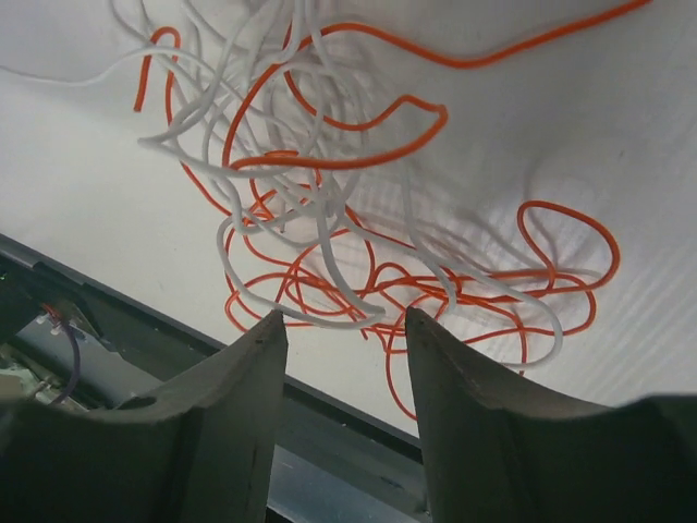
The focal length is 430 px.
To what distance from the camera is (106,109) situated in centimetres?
19.9

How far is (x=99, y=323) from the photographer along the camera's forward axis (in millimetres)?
446

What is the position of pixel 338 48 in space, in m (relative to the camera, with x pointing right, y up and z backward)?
(-0.004, 0.066, -0.128)

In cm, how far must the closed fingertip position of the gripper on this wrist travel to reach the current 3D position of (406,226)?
4.3

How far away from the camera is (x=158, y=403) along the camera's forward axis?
7.3cm

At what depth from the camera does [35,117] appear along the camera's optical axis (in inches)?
9.19

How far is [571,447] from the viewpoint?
0.148ft

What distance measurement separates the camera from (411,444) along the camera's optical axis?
30.7 centimetres

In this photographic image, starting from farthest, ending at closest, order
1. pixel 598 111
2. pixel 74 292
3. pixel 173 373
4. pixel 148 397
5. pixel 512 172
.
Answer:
pixel 173 373, pixel 74 292, pixel 512 172, pixel 598 111, pixel 148 397

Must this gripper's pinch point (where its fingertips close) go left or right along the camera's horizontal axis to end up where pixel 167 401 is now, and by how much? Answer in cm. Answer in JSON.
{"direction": "left", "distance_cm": 3.0}

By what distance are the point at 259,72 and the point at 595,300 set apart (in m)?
0.140

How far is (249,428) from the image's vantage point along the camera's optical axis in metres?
0.093

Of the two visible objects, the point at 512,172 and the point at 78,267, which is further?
the point at 78,267

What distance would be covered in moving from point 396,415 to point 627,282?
0.180 m

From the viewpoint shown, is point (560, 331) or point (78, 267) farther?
point (78, 267)

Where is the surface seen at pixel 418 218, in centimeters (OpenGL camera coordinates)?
(2.6, 1.8, -15.8)

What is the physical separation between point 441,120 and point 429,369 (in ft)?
0.243

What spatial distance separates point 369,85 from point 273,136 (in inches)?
1.87

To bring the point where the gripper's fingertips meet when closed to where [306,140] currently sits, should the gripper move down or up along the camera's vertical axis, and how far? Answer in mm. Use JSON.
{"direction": "up", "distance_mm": 64}

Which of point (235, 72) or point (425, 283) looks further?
point (425, 283)

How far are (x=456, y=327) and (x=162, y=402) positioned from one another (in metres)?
0.142

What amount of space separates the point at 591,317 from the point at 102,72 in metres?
0.218

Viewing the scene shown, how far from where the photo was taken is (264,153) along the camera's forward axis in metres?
0.171

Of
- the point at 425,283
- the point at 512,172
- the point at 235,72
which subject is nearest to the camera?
the point at 512,172

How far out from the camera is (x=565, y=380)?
182 mm

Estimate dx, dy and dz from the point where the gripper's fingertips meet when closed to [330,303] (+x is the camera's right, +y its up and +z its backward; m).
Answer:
(-0.009, -0.001, -0.074)

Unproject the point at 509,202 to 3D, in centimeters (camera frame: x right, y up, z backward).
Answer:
(5.1, 2.1, -13.7)
